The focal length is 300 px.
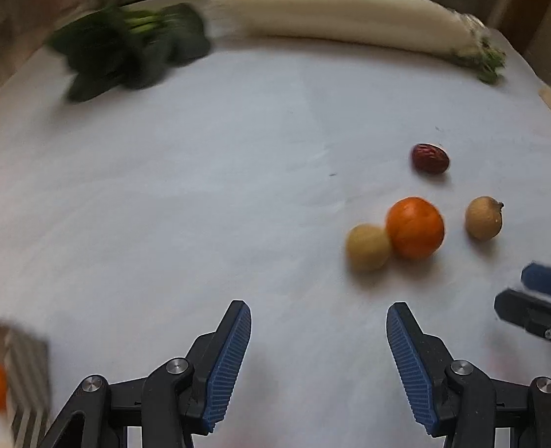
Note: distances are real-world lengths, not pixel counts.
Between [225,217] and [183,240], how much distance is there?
0.089ft

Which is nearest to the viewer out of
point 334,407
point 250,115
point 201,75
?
point 334,407

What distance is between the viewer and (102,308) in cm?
14.3

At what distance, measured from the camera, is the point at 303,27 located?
257mm

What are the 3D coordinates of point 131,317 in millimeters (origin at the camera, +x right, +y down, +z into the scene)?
(-77, 47, 142)

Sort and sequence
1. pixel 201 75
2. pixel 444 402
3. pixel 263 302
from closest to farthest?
1. pixel 444 402
2. pixel 263 302
3. pixel 201 75

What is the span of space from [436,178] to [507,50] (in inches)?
16.11

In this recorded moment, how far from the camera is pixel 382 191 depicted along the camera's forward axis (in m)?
0.181

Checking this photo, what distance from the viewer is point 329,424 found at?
0.383 ft

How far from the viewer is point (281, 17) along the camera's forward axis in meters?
0.247

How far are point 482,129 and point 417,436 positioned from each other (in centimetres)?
25.4

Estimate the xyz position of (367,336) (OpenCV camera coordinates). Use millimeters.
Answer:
(45, 56, 138)

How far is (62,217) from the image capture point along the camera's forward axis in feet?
0.560

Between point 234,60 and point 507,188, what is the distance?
0.262 meters

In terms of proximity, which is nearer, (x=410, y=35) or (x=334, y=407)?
(x=334, y=407)

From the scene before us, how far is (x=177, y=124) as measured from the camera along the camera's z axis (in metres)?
0.209

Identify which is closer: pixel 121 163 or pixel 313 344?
pixel 313 344

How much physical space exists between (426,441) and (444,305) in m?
0.077

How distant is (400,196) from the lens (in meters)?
0.180

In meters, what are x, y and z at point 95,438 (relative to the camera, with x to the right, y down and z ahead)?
(-0.045, 0.049, 0.049)

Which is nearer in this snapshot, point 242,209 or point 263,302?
point 263,302

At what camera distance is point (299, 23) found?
0.828ft

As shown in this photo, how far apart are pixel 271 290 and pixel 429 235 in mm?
85
